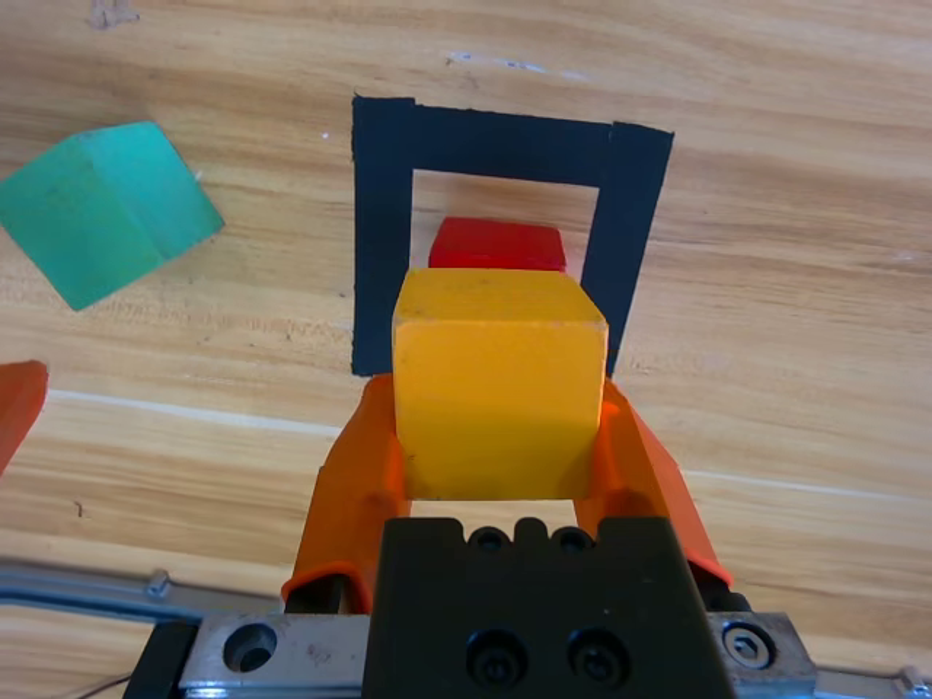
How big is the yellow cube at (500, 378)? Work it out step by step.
True span ~ 5.4 cm
Opposite edges: (500, 270), (500, 498)
Span in the image = 498 - 270 = 228 px
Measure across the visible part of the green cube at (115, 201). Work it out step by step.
True span ~ 5.5 cm
Opposite edges: (31, 257), (181, 159)
Span in the image = sqrt((181 - 31)**2 + (257 - 159)**2) = 179 px
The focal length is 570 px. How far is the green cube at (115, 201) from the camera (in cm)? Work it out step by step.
Distance = focal length * true span / span in the image = 570 * 5.5 / 179 = 17.5 cm
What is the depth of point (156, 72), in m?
0.182
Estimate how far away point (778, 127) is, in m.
0.176
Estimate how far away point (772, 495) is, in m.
0.244
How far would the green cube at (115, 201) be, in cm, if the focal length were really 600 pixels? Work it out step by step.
Distance = focal length * true span / span in the image = 600 * 5.5 / 179 = 18.4 cm
